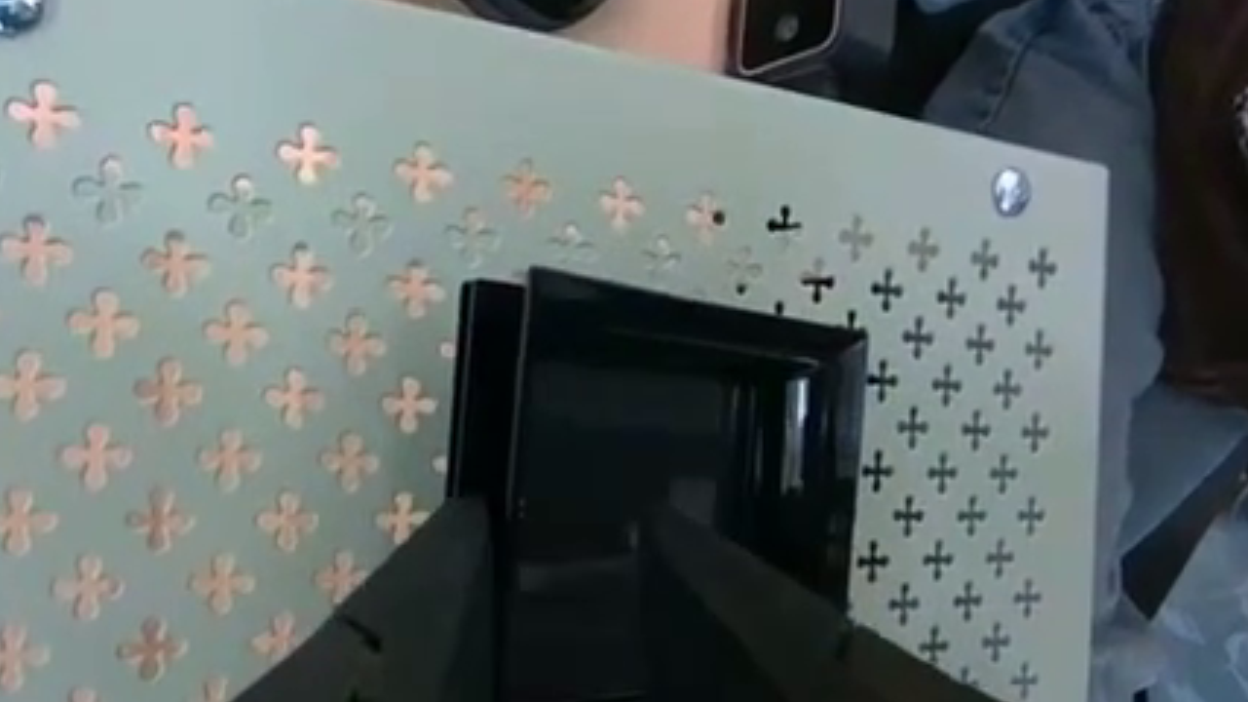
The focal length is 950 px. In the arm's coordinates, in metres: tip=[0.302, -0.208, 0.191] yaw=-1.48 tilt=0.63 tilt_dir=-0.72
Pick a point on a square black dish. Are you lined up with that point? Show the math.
Square black dish: pixel (647, 399)
Where the gripper would land if lowered vertically: (524, 533)
Offset right in the image ≈ 0.020 m
Offset up in the image ≈ 0.017 m
Image right, in the arm's axes = (cos(yaw), sin(yaw)) = (cos(-1.48), sin(-1.48)) = (0.091, -0.996)
Image up, in the arm's axes = (-sin(yaw), cos(yaw)) = (0.996, 0.091)
Move = offset right · image right + offset up · image up = 0.020 · (0.091, -0.996) + 0.017 · (0.996, 0.091) = (0.019, -0.018) m
Target = tip + move = (0.302, -0.208) + (0.019, -0.018) = (0.321, -0.226) m
Distance to move = √(0.019² + (-0.018)²) = 0.026 m
Lined up (within 0.02 m)? 0.026 ≥ 0.02, so no
